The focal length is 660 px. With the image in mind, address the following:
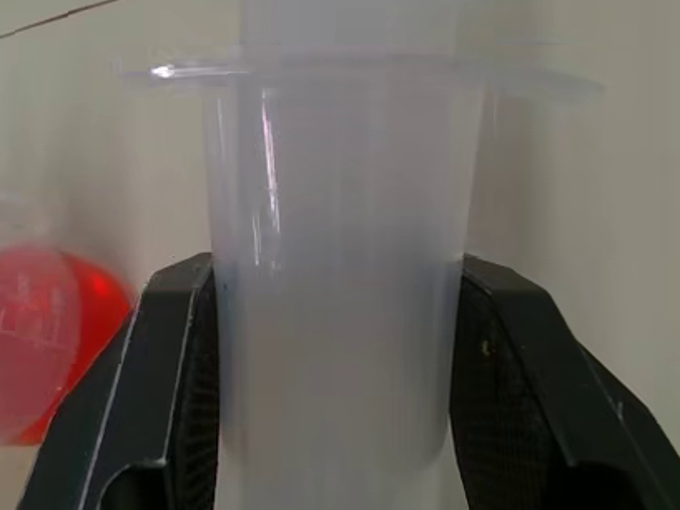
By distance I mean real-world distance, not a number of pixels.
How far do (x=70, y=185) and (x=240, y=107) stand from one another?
20.1 centimetres

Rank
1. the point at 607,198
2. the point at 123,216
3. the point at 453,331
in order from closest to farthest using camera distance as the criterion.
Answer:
the point at 453,331 → the point at 607,198 → the point at 123,216

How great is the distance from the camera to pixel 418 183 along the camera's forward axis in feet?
0.257

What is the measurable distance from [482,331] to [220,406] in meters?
0.035

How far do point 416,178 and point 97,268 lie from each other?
0.176 meters

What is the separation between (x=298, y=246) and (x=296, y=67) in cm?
2.1

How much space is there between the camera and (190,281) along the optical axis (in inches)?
3.04

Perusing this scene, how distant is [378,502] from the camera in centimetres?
8.8

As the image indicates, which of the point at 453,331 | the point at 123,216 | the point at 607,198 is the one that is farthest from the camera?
the point at 123,216

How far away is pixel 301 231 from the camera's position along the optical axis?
0.077 meters

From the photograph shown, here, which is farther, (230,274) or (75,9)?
(75,9)

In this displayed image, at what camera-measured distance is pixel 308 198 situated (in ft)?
0.248

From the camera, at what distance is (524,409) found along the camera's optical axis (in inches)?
2.62

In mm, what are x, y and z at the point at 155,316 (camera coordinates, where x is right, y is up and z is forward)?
(-20, -7, 70)

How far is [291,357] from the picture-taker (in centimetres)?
8.2

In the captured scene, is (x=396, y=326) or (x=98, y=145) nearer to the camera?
(x=396, y=326)

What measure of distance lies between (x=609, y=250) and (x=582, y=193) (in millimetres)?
17

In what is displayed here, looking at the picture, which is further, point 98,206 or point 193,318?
point 98,206

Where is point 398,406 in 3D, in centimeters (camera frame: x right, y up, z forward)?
(0.7, -1.9, 8.4)

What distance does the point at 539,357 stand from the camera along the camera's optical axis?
68 millimetres

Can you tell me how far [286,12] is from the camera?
7.8 centimetres

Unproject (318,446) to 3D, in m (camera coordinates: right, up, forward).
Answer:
(-0.003, -0.025, 0.085)
